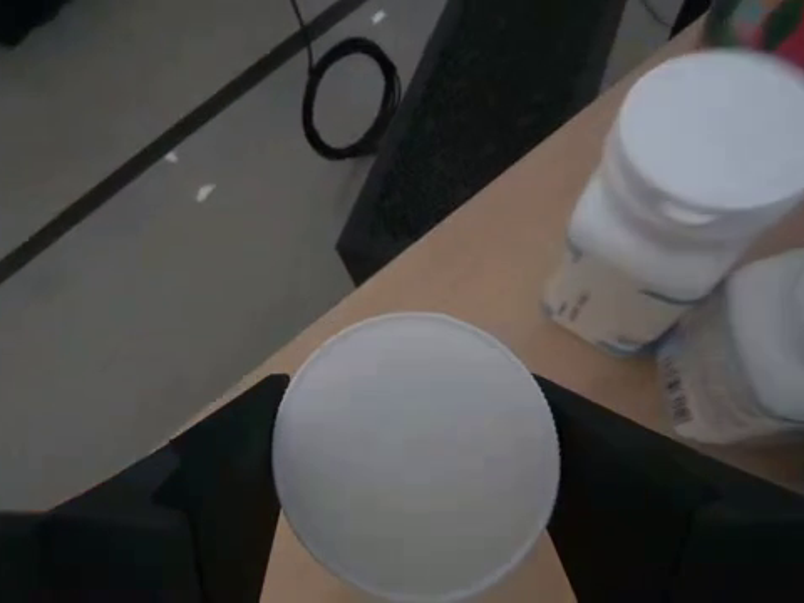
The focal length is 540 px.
Prompt: What is the distance between the camera and the white cap at pixel <414, 441>? No need to be exact.
Response: 8 centimetres

Prompt: gripper aperture needed for the bottle at pixel <721, 144>? No need to be exact.
Response: 4 centimetres

Prompt: The bottle at pixel <721, 144>: how long? No need to be exact.
Response: 9 centimetres

